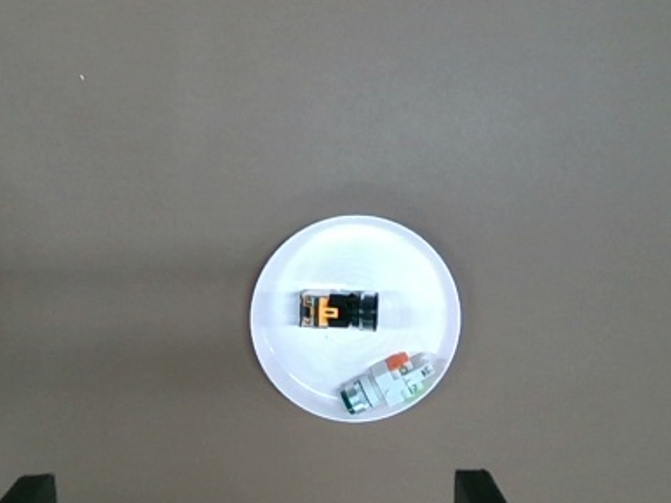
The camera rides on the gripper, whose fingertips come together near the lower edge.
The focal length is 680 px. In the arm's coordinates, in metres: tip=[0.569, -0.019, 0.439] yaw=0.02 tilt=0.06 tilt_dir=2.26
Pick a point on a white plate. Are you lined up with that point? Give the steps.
White plate: at (281, 288)
Going straight down, the gripper lands at: (301, 271)
Offset right in the image ≈ -0.018 m
Offset up in the image ≈ -0.016 m
Image right, in the arm's axes = (cos(yaw), sin(yaw)) = (cos(0.02), sin(0.02)) = (1.000, 0.020)
Image up, in the arm's axes = (-sin(yaw), cos(yaw)) = (-0.020, 1.000)
Move = offset right × image right + offset up × image up = -0.018 × (1.000, 0.020) + (-0.016) × (-0.020, 1.000) = (-0.018, -0.016) m
New position = tip + move = (0.569, -0.019) + (-0.018, -0.016) = (0.551, -0.035) m
Length of the move = √((-0.018)² + (-0.016)²) = 0.024 m
Lined up (within 0.02 m)? 0.024 ≥ 0.02, so no
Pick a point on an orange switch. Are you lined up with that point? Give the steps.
Orange switch: at (340, 310)
Going straight down, the gripper lands at: (301, 271)
Offset right in the image ≈ 0.033 m
Offset up in the image ≈ -0.031 m
Image right, in the arm's axes = (cos(yaw), sin(yaw)) = (cos(0.02), sin(0.02)) = (1.000, 0.020)
Image up, in the arm's axes = (-sin(yaw), cos(yaw)) = (-0.020, 1.000)
Move = offset right × image right + offset up × image up = 0.033 × (1.000, 0.020) + (-0.031) × (-0.020, 1.000) = (0.034, -0.030) m
New position = tip + move = (0.569, -0.019) + (0.034, -0.030) = (0.603, -0.049) m
Length of the move = √(0.034² + (-0.030)²) = 0.045 m
Lined up (within 0.02 m)? 0.045 ≥ 0.02, so no
